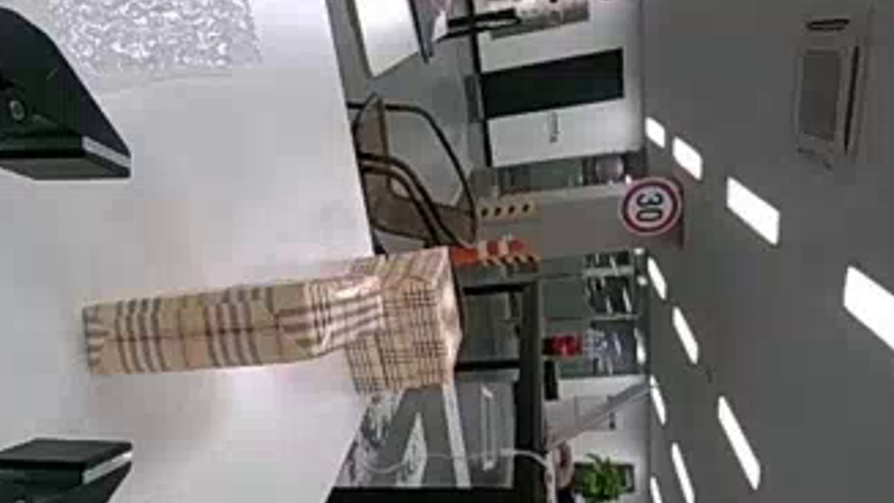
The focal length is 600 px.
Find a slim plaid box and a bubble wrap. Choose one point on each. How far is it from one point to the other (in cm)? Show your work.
Slim plaid box: at (247, 326), depth ≈ 23.2 cm
Bubble wrap: at (143, 31), depth ≈ 28.2 cm
Difference across the image ≈ 15.3 cm
Depth difference = 28.2 - 23.2 = 5.0 cm
Distance = sqrt(difference across the image^2 + depth difference^2) = sqrt(15.3^2 + 5.0^2) = 16.1 cm
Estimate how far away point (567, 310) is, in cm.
855.4
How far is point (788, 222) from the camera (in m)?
4.081
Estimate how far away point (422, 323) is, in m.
0.538
